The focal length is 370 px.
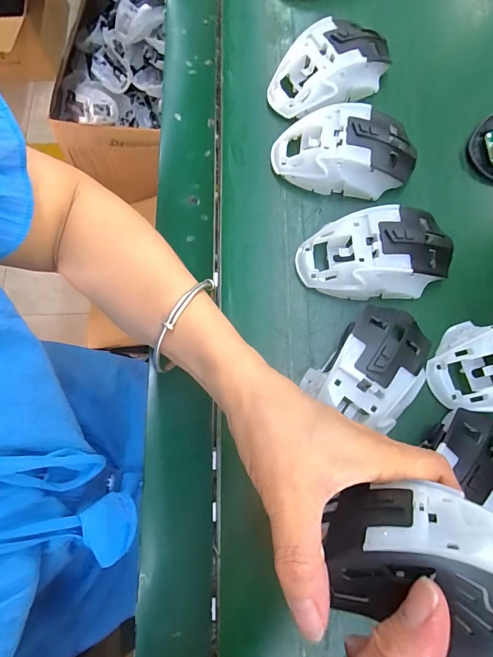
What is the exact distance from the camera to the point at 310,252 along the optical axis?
289mm

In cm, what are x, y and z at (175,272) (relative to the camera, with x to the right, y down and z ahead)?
(-4.7, -3.7, 24.0)

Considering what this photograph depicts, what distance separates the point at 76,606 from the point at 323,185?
0.437 meters

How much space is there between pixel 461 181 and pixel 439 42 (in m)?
0.177

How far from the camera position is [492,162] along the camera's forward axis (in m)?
0.308

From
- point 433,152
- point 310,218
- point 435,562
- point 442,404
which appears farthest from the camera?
point 433,152

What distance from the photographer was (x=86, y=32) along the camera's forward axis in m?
0.769

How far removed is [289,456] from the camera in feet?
0.540

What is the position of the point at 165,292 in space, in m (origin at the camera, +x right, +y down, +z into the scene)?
(-0.051, -0.023, 0.229)

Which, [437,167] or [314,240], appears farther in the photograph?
[437,167]

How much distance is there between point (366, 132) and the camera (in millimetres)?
284

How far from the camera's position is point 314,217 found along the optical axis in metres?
0.310

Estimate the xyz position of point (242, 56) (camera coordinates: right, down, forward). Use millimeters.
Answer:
(-4, -269, 361)

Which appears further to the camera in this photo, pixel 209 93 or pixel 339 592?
pixel 209 93

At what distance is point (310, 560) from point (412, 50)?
51.3cm

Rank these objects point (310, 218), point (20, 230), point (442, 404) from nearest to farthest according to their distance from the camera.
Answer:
point (20, 230) → point (442, 404) → point (310, 218)

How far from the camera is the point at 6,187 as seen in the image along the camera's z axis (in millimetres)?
211

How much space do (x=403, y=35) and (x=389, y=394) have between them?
0.414 metres

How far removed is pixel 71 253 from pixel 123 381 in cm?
18.4

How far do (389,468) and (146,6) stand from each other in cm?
89.0

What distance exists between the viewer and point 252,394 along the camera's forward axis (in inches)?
7.17

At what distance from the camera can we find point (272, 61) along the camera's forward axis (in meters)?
0.351

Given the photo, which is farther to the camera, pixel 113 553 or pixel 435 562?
pixel 113 553
